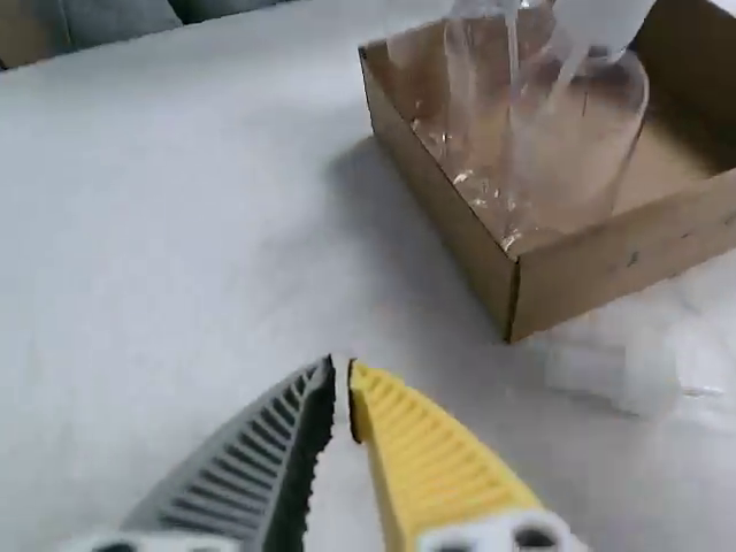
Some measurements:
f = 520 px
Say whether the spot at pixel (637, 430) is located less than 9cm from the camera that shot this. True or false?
False.

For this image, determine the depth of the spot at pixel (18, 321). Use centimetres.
25.1cm.

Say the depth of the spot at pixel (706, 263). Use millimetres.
224mm.

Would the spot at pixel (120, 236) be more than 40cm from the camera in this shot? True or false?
False.

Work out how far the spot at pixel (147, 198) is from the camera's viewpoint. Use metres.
0.298m.

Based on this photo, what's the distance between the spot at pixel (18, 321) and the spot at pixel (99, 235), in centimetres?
5.9cm.

